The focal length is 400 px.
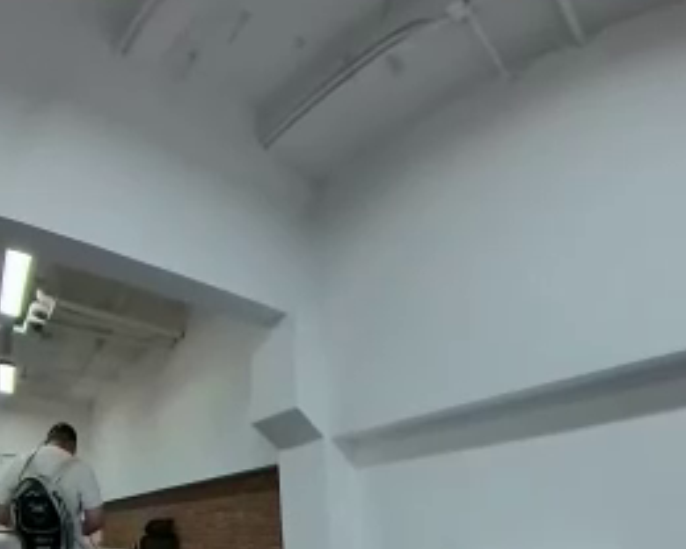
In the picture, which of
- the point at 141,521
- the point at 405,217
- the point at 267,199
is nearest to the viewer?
the point at 405,217

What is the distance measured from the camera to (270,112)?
8.487 feet

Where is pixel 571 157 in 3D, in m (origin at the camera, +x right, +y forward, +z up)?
(0.898, 1.540, 0.541)

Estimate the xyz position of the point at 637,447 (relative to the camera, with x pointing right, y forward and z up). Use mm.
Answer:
(997, 1020, -530)

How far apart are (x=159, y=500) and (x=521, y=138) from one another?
445.3cm

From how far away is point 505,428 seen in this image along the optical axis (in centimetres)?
141.2

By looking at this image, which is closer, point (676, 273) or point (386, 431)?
point (676, 273)

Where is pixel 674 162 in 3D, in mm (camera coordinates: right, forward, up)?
(1151, 1210, 511)

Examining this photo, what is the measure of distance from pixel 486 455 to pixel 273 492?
1594 mm

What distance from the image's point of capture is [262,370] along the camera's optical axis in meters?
2.193

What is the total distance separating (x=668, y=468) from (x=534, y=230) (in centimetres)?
103.7

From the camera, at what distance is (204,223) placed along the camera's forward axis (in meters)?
2.103

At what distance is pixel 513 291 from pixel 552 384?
407mm

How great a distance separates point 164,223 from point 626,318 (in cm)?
196.9

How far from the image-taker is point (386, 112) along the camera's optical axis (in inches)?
94.48

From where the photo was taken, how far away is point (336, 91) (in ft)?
7.583

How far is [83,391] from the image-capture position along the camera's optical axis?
610.2 centimetres

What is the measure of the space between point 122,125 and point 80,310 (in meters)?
2.471

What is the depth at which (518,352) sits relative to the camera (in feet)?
4.415

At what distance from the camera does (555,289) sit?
134.6 cm

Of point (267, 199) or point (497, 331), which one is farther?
point (267, 199)

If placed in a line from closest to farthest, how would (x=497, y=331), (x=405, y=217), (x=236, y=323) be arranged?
(x=497, y=331)
(x=405, y=217)
(x=236, y=323)

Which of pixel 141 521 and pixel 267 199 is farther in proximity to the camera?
pixel 141 521
